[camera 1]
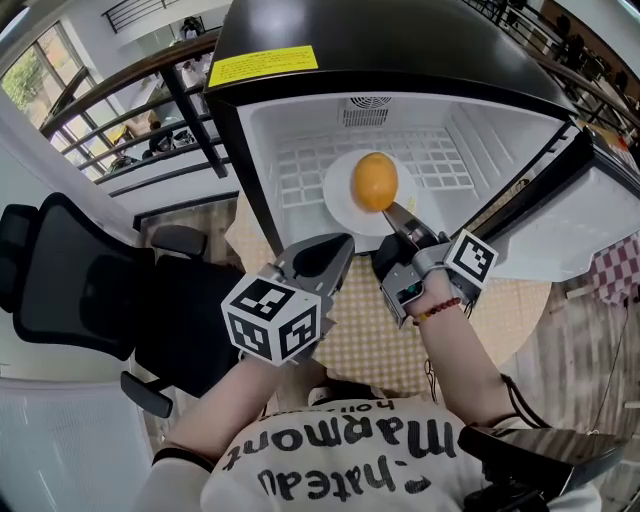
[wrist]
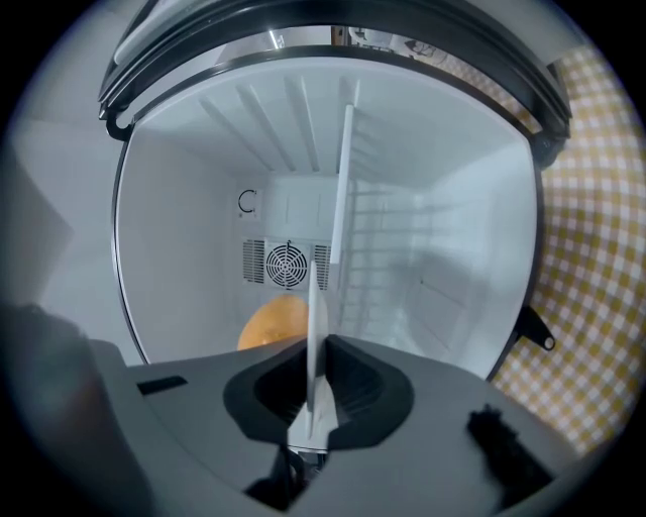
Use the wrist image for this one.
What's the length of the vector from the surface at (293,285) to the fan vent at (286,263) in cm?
4.6 centimetres
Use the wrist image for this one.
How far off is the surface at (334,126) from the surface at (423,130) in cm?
8.7 centimetres
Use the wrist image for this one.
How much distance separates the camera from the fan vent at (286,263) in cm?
28.6 centimetres
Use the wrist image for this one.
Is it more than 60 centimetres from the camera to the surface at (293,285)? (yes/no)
no
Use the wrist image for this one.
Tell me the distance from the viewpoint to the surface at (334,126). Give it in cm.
12.5 centimetres
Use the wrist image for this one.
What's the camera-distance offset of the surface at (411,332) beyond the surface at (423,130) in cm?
15.4 centimetres
